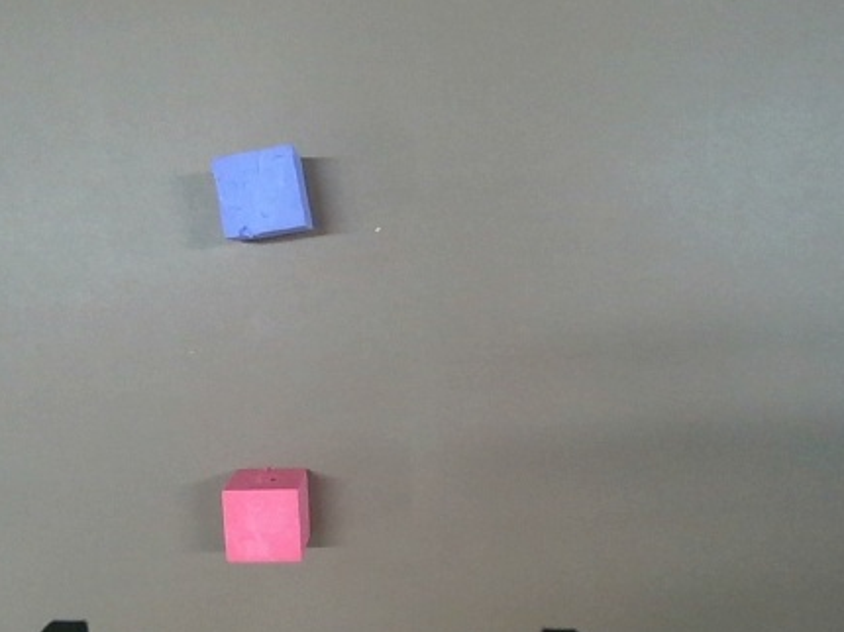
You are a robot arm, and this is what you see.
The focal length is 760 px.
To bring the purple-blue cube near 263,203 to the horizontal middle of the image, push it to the right.
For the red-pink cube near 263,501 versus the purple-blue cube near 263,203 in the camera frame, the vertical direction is down.
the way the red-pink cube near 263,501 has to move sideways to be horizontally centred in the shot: right.
